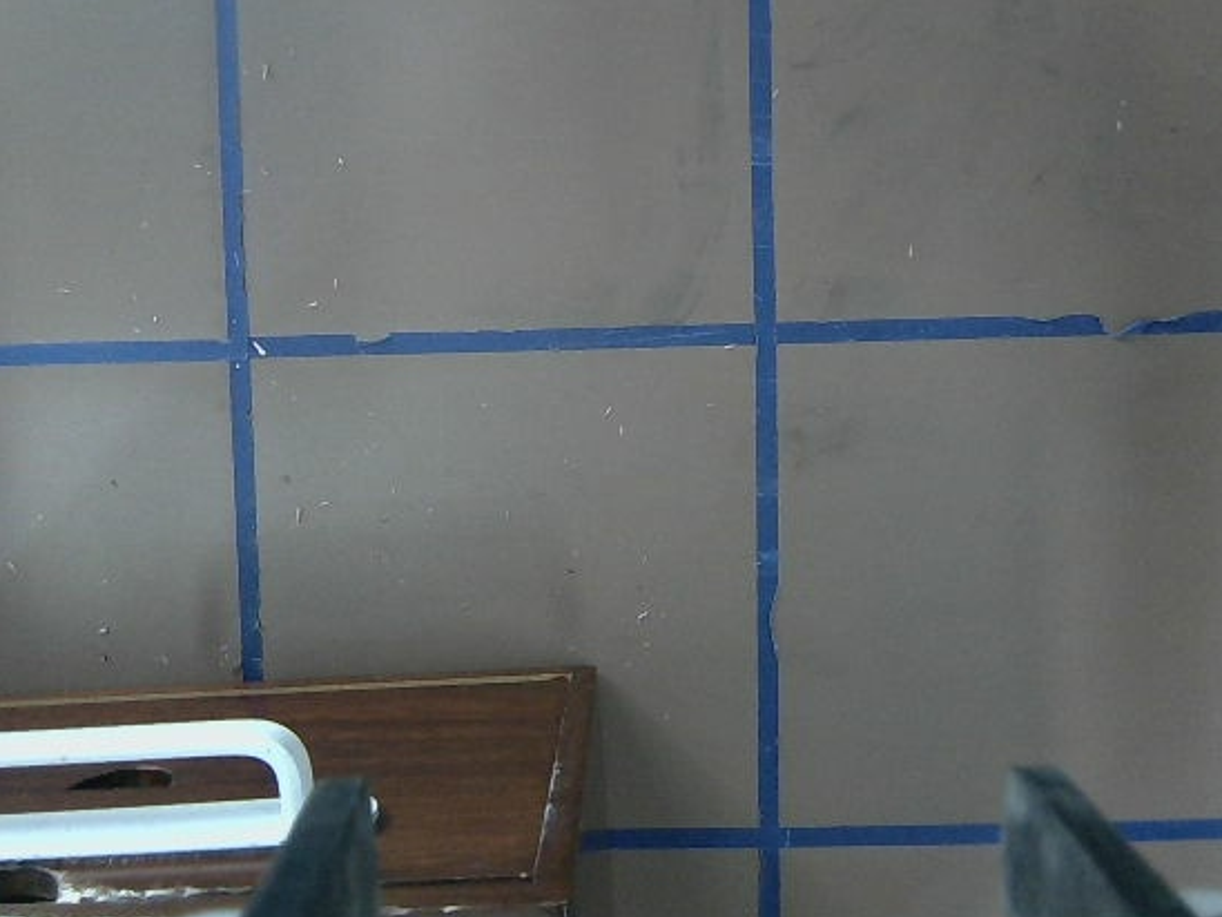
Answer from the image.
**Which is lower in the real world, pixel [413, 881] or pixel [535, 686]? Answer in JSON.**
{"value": "pixel [535, 686]"}

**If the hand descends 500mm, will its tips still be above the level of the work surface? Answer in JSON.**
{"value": false}

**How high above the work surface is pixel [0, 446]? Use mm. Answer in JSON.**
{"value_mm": 0}

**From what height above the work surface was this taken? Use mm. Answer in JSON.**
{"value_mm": 480}

